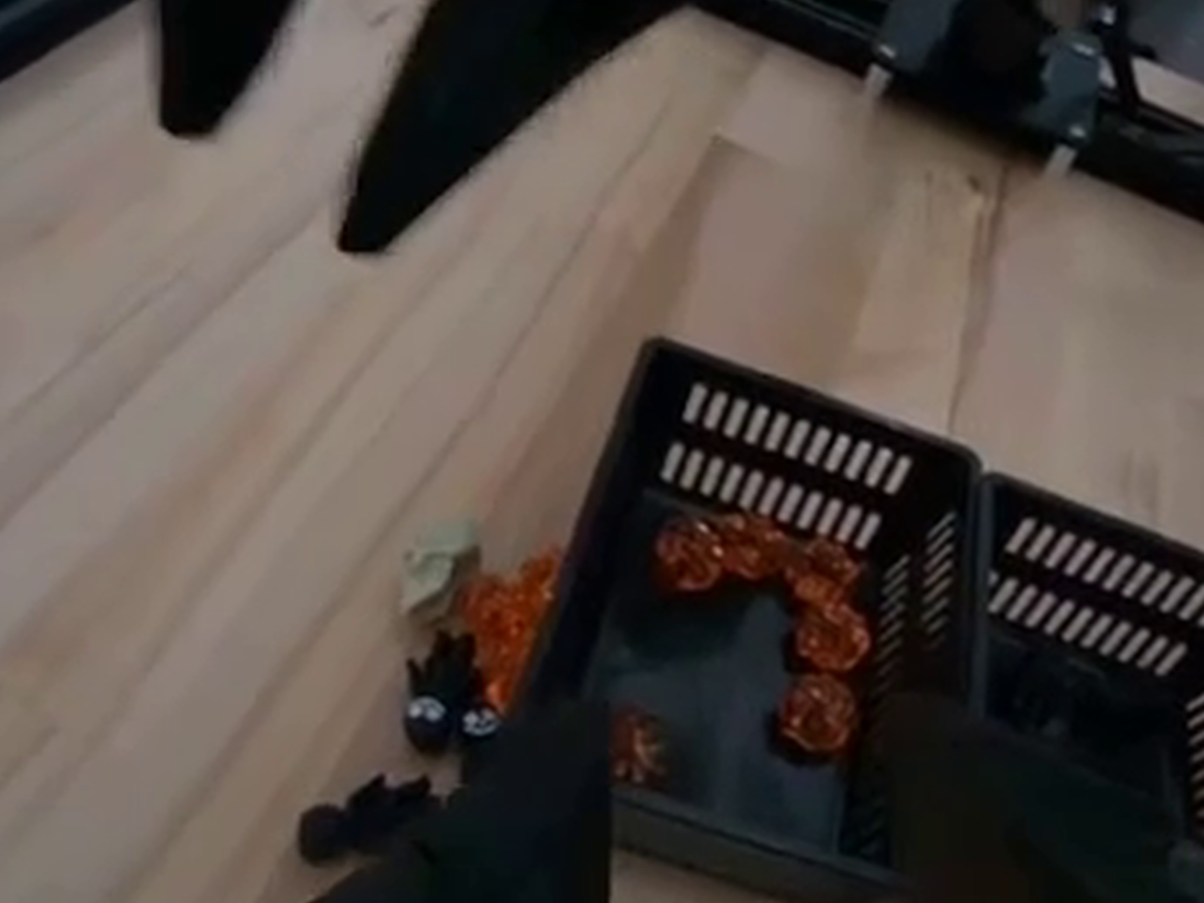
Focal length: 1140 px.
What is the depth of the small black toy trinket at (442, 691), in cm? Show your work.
Real size ≈ 3.3 cm
Endpoints: (442, 635), (442, 750)
Size in the image = 750 − 635 = 115 px
Depth = focal length × real size / size in the image = 1140 × 3.3 / 115 = 32.7 cm
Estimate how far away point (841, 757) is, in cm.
34.0
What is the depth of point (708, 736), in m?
0.332
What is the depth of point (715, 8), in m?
0.619
